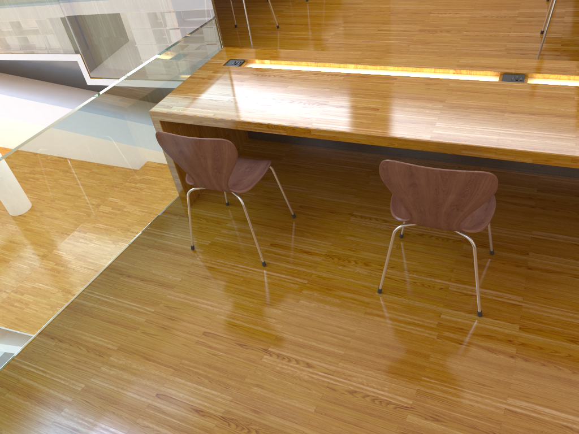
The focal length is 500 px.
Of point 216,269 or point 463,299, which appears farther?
point 216,269

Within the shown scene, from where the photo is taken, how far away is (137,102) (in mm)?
2471

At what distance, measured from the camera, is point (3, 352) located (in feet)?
6.96

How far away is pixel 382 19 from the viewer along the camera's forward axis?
3543 millimetres

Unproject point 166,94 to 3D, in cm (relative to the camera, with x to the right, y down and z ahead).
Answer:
(-65, -65, 263)

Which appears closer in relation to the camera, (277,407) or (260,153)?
(277,407)

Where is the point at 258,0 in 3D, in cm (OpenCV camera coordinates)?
(-26, -185, 427)

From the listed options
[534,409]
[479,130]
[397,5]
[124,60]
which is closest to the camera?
[534,409]

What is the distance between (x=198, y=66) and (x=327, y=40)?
103 centimetres

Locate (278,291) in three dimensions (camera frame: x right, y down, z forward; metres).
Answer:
(-0.05, 0.34, 2.25)

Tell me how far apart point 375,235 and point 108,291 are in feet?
4.29

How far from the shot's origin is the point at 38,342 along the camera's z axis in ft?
7.28

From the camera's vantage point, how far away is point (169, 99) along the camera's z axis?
251 cm

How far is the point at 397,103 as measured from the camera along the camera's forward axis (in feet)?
7.10

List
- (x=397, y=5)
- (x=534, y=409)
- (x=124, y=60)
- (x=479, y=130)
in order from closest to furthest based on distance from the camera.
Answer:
(x=534, y=409), (x=479, y=130), (x=124, y=60), (x=397, y=5)

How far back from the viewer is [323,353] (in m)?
1.97

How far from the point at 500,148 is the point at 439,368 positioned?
0.84 metres

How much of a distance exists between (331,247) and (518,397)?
3.36ft

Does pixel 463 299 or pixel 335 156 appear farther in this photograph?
pixel 335 156

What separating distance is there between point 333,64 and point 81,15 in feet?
5.63

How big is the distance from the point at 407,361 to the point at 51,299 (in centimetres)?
158

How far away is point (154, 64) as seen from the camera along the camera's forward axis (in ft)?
8.24

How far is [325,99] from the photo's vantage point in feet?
7.49
